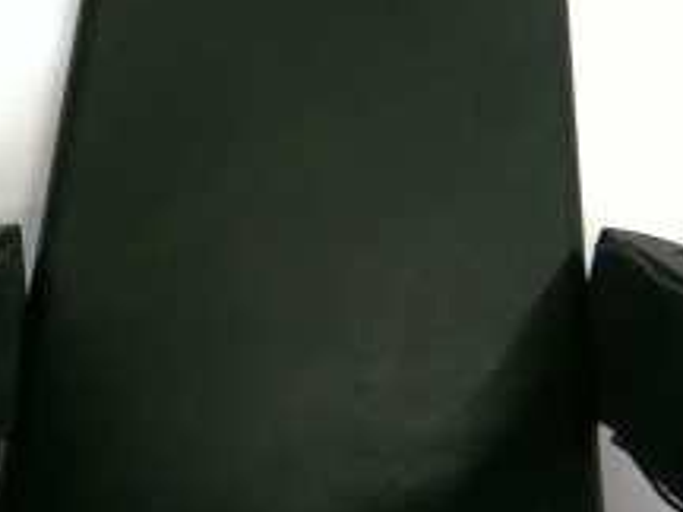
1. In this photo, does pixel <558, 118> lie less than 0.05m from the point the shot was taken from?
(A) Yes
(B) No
(B) No
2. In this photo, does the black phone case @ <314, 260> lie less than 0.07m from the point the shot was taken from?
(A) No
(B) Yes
(A) No
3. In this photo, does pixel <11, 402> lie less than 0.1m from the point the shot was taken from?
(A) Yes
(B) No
(A) Yes
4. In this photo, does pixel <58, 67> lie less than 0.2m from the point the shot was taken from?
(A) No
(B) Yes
(B) Yes
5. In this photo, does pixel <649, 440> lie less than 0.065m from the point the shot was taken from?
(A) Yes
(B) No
(B) No
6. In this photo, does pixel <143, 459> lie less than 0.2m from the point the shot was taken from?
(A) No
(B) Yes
(B) Yes
